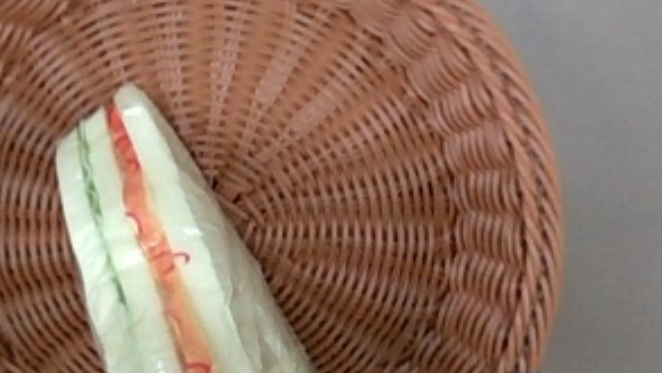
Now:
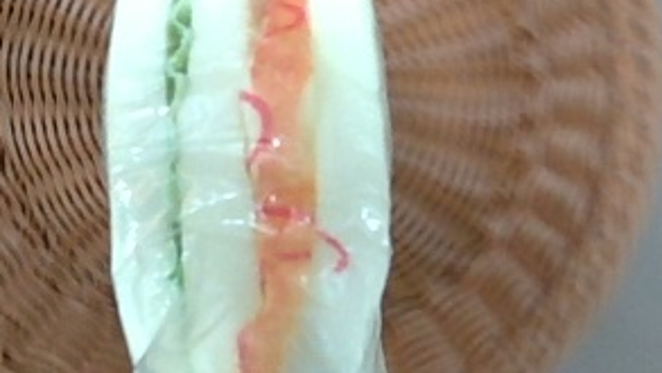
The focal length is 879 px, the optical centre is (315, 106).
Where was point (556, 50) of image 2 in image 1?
[448, 109]
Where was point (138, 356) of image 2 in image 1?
moved
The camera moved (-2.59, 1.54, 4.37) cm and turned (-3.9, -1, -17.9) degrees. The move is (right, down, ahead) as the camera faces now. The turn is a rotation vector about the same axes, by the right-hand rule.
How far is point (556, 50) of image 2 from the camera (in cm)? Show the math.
Match in image 1: (448, 109)
Lens distortion: small
Without the rotation = (448, 109) rotated by (3.9, 1, 17.9) degrees = (465, 93)
Parallax in x = 465 - 556 = -91 px
Pixels from centre = 465 - 315 = 150 px
Depth = (focal length * move right - pixels from centre * move ahead) / parallax = (879 * (-2.59) - 150 * 4.37) / (-91) = (-2276.61 - 655.5) / (-91) = -2932.11 / (-91) = 32.2 cm
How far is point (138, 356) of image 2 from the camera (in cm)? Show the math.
Match in image 1: it moved, so can't triangulate
Depth ~ 12.9 cm
